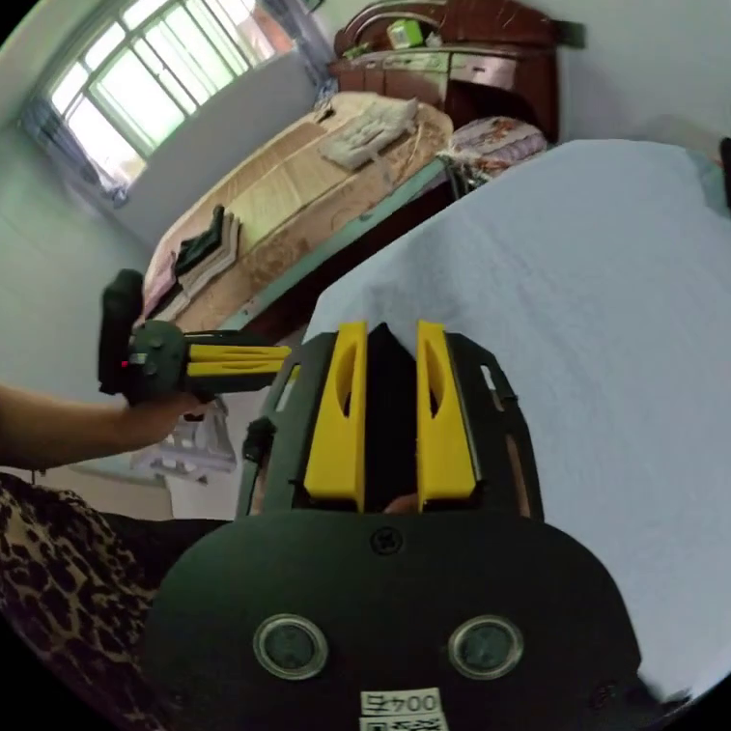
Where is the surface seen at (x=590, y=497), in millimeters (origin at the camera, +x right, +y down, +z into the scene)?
(207, 132, 184)

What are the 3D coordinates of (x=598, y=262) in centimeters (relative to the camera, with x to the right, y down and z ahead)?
(29.1, -12.6, 24.5)

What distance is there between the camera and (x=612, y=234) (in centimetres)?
24.2

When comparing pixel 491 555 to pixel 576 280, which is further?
pixel 576 280

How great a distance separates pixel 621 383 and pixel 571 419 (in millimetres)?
70

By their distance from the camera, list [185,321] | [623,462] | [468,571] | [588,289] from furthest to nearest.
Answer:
[185,321]
[588,289]
[623,462]
[468,571]

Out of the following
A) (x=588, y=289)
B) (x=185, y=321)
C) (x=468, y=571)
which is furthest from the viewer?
(x=185, y=321)

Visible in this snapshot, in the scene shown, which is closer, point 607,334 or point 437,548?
point 437,548

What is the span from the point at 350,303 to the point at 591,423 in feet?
1.166

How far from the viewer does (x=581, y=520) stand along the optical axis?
0.181 meters

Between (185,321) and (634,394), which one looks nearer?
(634,394)

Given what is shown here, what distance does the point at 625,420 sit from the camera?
0.188m

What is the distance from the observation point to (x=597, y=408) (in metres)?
0.207

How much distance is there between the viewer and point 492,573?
1.65 inches

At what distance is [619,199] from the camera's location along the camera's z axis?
0.803 feet

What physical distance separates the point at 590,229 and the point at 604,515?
35.6 centimetres

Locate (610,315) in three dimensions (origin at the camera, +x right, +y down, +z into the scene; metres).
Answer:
(0.275, -0.051, 0.223)

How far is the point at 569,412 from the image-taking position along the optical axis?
0.221m

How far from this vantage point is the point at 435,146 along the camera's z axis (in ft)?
3.448

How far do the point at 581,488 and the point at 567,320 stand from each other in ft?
0.595

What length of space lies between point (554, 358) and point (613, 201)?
295mm

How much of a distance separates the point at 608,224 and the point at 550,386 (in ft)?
0.865

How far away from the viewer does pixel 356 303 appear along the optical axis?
0.402 m
